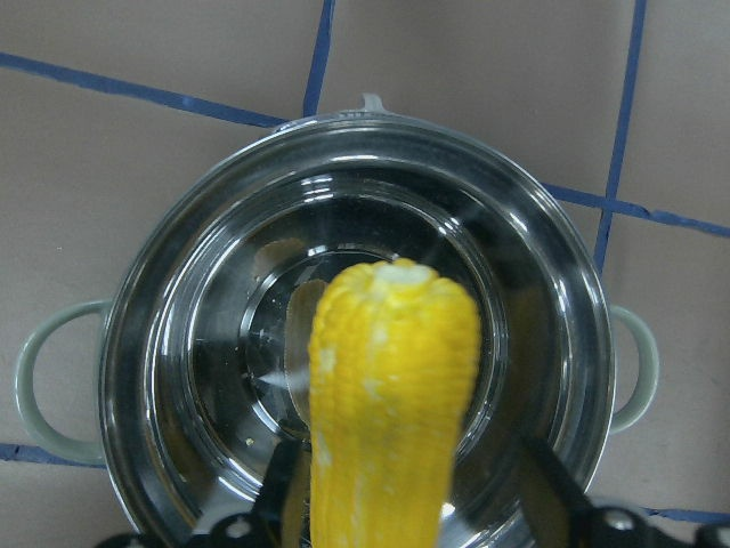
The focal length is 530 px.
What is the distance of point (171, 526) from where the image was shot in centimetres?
23.1

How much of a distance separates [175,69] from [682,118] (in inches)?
15.23

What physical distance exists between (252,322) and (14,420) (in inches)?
6.56

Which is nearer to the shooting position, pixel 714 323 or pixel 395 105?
pixel 395 105

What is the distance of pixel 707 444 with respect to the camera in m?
0.438

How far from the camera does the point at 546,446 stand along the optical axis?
0.156 metres

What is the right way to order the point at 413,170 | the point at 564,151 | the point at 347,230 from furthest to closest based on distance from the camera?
1. the point at 564,151
2. the point at 347,230
3. the point at 413,170

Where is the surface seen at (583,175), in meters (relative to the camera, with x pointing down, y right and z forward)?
(-0.075, 0.164, 0.406)

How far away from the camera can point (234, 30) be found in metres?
0.348

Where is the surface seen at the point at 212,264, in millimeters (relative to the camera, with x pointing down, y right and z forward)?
(-4, -80, 268)

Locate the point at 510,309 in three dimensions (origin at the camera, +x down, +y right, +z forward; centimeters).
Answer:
(2.2, 8.2, 30.8)

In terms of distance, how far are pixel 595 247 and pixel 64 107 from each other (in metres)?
0.385

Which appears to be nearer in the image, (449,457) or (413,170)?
(449,457)

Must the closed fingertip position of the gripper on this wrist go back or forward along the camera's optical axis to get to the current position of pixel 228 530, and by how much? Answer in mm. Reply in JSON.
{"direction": "back", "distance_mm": 45}

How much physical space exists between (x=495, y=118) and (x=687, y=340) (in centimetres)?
24.1

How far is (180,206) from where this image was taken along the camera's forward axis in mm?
228

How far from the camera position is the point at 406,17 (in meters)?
0.373

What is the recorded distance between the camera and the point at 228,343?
30.6cm

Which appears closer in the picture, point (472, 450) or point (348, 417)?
point (348, 417)

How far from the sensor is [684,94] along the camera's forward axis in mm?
423

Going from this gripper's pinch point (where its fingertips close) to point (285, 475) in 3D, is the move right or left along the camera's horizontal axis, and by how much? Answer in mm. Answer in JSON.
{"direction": "left", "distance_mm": 34}

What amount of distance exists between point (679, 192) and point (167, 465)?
417 millimetres

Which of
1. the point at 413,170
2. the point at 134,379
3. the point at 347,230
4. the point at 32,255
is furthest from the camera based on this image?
the point at 32,255

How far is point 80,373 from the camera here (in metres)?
0.337

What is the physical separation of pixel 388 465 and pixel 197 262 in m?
0.131

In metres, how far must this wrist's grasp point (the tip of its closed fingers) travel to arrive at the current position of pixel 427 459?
0.045

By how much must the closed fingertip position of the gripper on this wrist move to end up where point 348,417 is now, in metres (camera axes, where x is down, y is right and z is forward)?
(-0.004, -0.020, 0.040)
